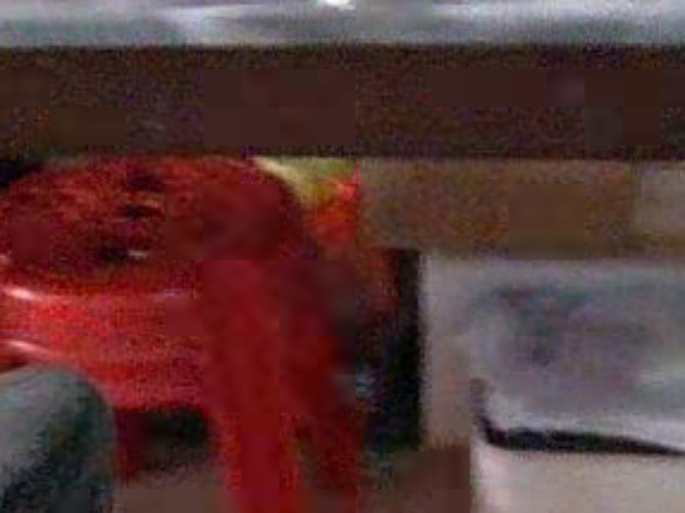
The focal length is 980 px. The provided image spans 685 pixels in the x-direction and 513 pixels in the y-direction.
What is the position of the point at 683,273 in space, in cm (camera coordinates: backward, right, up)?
(-105.2, 37.1, -1.9)

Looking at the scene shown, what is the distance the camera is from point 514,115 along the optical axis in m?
0.531

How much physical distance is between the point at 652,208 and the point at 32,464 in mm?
1073

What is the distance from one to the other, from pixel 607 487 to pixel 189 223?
0.474 meters

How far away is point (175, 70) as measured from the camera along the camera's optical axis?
1.716ft

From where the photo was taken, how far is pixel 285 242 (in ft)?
2.772

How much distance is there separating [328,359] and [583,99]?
0.558 metres

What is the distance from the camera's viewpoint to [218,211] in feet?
2.830

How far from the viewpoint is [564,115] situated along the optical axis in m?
0.528

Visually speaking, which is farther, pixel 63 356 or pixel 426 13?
pixel 63 356

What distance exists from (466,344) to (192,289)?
13.36 inches

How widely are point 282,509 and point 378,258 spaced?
1.191 ft

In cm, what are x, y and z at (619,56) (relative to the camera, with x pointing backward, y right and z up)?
(-50.1, 14.0, 10.0)

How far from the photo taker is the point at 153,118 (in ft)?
1.801

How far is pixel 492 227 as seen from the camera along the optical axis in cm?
107.2

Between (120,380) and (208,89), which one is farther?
(120,380)

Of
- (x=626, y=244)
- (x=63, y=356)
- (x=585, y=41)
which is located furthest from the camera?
(x=626, y=244)

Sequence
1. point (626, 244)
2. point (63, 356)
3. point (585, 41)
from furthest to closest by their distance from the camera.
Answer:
point (626, 244) > point (63, 356) > point (585, 41)

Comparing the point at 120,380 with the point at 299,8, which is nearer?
the point at 299,8

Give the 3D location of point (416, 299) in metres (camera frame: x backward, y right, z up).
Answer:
(-1.149, 0.088, -0.052)

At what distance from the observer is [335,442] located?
1.080 m

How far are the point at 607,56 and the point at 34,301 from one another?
48.7cm

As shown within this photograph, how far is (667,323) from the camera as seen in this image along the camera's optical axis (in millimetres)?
994
